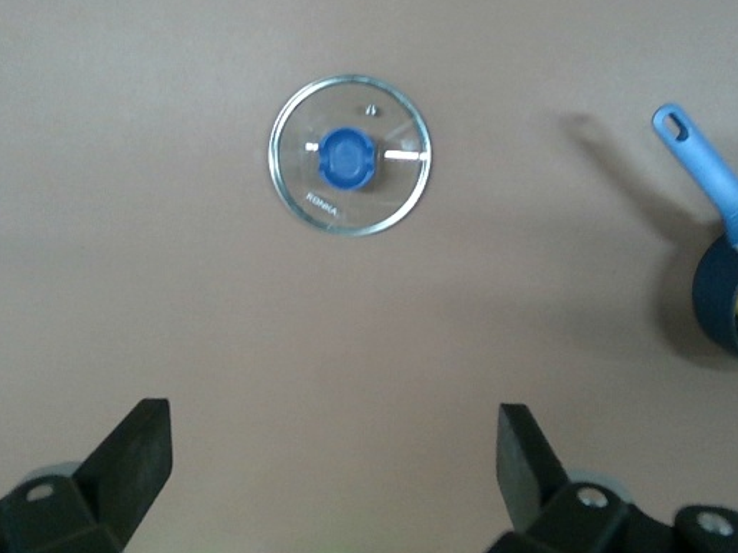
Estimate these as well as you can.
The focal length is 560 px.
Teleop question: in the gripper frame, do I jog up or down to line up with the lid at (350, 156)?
up
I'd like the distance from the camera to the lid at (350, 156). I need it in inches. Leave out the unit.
21.5
